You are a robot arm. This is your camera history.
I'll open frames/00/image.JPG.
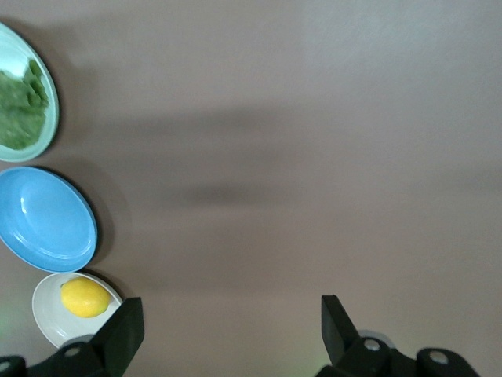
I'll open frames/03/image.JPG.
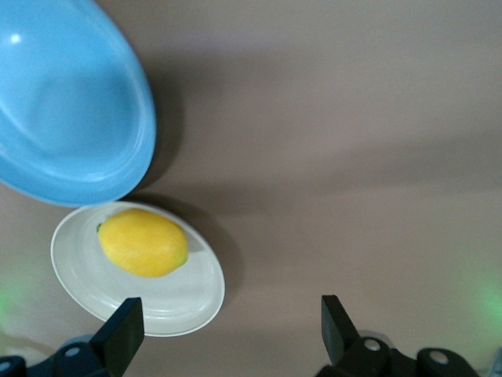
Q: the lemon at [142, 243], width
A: Approximately 0.061m
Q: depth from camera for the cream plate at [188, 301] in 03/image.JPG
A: Approximately 0.384m
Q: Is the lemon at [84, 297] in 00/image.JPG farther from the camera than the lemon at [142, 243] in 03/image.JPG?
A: Yes
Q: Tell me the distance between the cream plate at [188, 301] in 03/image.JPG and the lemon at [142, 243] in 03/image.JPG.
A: Approximately 0.139m
